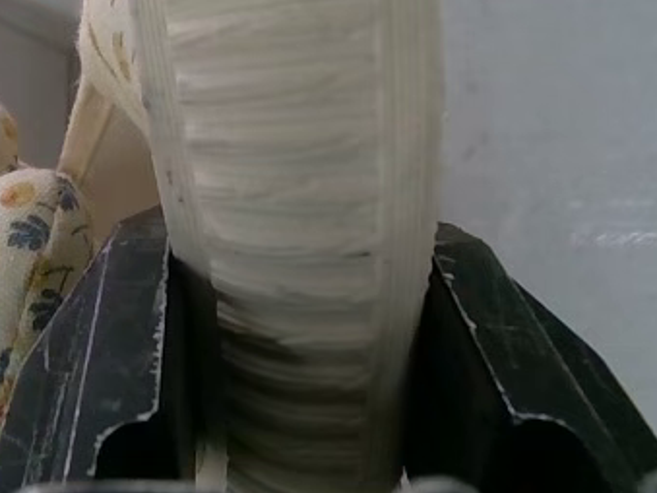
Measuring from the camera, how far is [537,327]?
67mm

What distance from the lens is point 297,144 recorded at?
61 millimetres

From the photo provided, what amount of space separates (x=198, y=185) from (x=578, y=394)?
0.035 meters

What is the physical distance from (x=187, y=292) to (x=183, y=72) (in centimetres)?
2.1

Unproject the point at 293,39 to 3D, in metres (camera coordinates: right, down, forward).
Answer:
(-0.003, -0.016, 0.059)

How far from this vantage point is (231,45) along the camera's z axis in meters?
0.060

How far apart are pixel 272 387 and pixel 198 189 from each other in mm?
20

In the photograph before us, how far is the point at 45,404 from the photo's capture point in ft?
0.192

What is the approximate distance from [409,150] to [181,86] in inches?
0.76

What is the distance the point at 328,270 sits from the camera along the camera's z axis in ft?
0.213

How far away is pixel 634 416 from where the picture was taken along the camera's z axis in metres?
0.066

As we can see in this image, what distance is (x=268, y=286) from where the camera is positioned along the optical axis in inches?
2.61

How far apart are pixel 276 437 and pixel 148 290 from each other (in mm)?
21

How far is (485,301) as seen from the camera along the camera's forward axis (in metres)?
0.067

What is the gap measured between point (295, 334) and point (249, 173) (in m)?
0.015

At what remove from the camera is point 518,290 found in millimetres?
70

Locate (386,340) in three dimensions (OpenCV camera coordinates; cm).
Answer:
(0.5, 0.8, 6.9)

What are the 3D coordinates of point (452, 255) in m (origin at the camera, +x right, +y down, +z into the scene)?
(0.011, 0.001, 0.072)
